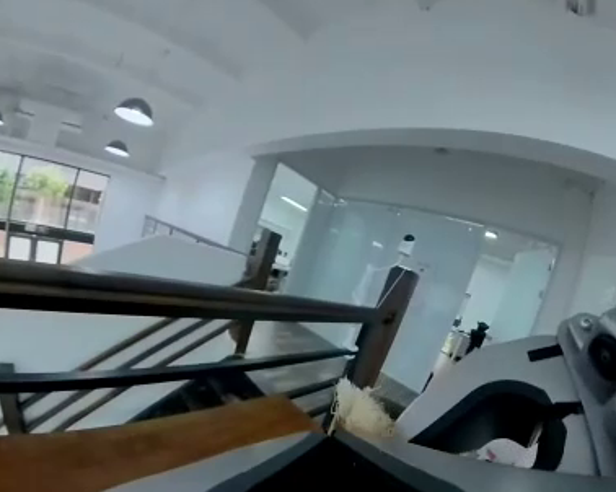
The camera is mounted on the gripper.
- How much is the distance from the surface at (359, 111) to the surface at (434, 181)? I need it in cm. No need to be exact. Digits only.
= 179
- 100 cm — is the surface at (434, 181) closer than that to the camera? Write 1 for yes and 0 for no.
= 0
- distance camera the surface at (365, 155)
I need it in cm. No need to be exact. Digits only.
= 343
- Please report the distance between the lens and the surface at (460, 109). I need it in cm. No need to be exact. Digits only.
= 131
